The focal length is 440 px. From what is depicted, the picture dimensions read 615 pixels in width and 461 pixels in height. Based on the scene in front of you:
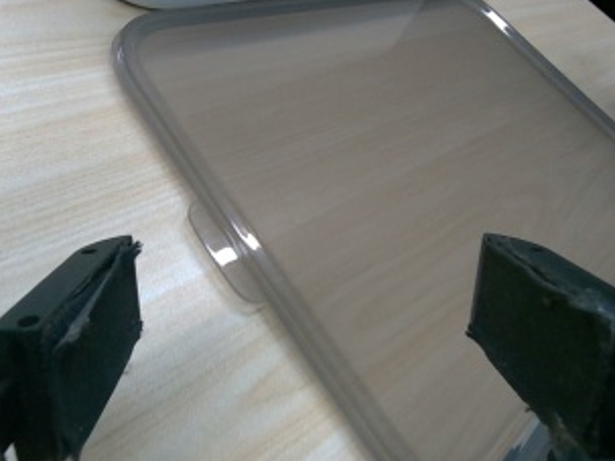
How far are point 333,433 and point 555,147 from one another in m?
0.250

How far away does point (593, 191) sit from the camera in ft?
0.943

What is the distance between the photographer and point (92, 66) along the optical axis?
0.175 meters

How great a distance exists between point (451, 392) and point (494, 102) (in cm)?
20.6

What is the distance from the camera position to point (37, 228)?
0.133m

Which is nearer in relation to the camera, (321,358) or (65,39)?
(321,358)

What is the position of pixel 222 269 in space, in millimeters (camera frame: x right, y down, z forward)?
(-30, 13, 153)

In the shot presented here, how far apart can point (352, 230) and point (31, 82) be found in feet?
0.456

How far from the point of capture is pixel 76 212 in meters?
0.141

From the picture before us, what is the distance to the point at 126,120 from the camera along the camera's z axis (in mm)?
168

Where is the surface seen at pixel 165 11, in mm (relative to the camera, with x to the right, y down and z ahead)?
(-70, -108, 210)

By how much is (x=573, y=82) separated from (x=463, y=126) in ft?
0.551

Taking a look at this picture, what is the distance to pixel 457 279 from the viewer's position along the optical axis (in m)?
0.198

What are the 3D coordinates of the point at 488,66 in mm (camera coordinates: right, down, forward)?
(128, -117, 323)

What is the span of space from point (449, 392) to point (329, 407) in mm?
50

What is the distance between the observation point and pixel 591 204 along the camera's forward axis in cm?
27.9

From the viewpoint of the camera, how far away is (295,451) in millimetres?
132

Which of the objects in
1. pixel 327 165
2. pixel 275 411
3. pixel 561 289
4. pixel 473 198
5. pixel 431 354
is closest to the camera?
pixel 561 289

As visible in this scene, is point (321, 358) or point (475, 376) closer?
point (321, 358)

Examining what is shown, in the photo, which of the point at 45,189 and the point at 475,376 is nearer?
the point at 45,189

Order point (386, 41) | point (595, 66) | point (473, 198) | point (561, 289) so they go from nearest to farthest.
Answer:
point (561, 289), point (473, 198), point (386, 41), point (595, 66)

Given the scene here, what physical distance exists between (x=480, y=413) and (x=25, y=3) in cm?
24.7

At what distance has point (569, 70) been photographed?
379 mm
